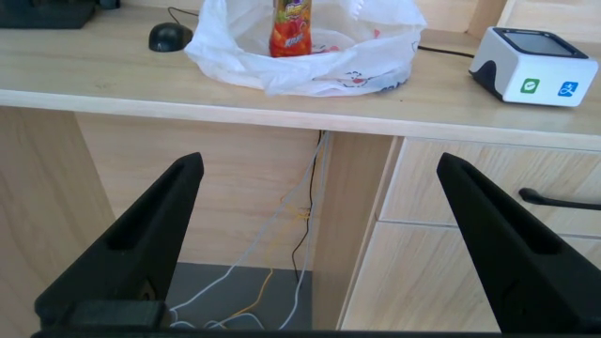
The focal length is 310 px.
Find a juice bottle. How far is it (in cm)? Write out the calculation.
Pixel: (291, 34)
Endpoints: (273, 28), (309, 28)
Size in the image = 309 − 273 = 36 px
True size ≈ 5.1 cm
Distance from the camera = focal length × true size / size in the image = 310 × 5.1 / 36 = 43.9 cm
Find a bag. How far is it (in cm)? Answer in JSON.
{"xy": [366, 31], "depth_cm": 48.9}
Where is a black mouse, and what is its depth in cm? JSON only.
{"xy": [170, 38], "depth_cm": 45.5}
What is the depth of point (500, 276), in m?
0.091
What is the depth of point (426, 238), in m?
0.448
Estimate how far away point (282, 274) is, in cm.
118.7
